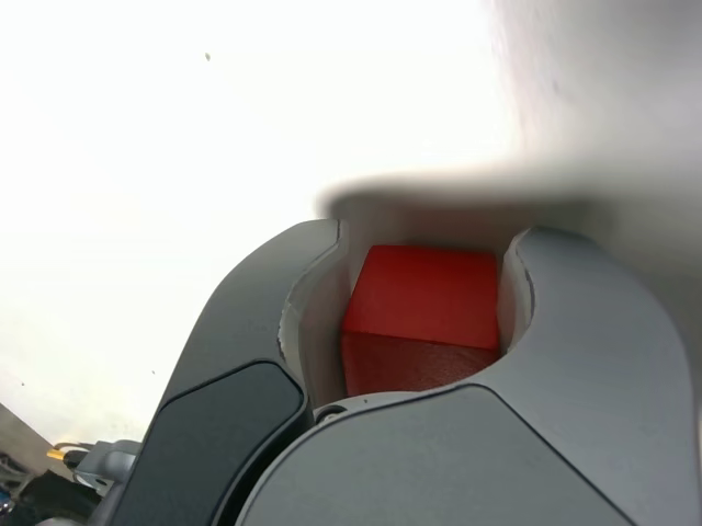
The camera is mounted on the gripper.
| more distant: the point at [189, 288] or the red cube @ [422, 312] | the point at [189, 288] |
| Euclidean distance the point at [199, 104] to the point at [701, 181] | 14.1 centimetres |
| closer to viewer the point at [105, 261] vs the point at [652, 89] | the point at [652, 89] |
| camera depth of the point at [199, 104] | 13.5 centimetres |
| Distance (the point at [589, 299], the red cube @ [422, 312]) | 4.4 centimetres |
